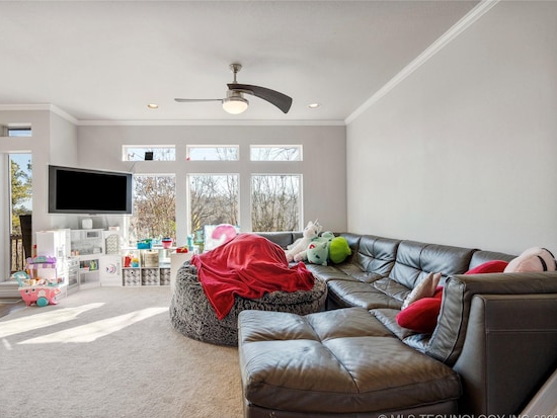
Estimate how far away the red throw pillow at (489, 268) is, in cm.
171.7
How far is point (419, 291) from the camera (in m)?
1.83
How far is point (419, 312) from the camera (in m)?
1.60
